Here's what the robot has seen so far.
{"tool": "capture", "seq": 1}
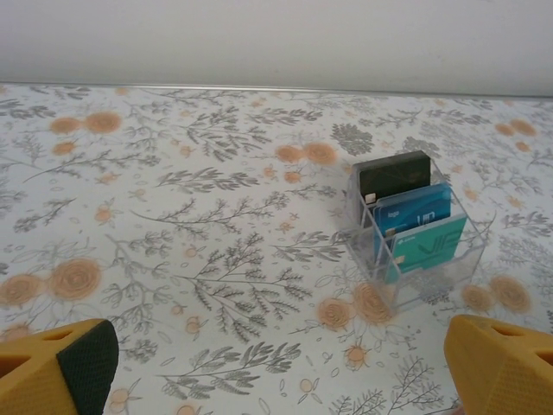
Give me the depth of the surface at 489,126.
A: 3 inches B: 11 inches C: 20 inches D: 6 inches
C
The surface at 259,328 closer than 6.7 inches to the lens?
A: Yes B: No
B
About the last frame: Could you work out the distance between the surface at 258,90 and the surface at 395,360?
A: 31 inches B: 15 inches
B
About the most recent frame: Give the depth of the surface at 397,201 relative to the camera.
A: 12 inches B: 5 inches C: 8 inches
A
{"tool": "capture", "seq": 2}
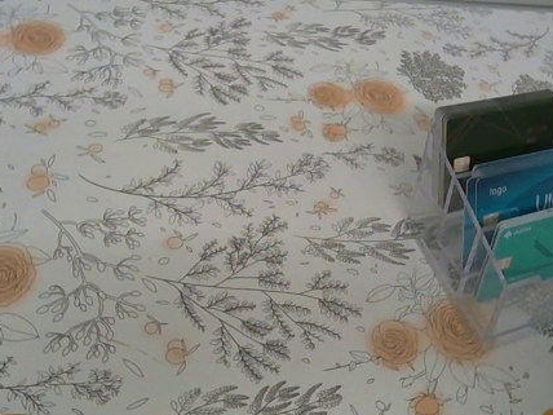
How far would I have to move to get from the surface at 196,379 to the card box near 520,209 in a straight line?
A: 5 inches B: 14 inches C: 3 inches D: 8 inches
D
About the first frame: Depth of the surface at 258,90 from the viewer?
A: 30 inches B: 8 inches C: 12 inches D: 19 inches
D
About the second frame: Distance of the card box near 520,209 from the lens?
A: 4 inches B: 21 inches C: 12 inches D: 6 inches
C
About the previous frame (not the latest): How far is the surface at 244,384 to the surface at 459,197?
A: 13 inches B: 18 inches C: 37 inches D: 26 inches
A
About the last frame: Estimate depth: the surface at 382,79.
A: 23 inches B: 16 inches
B
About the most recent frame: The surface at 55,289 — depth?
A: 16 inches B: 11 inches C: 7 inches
B
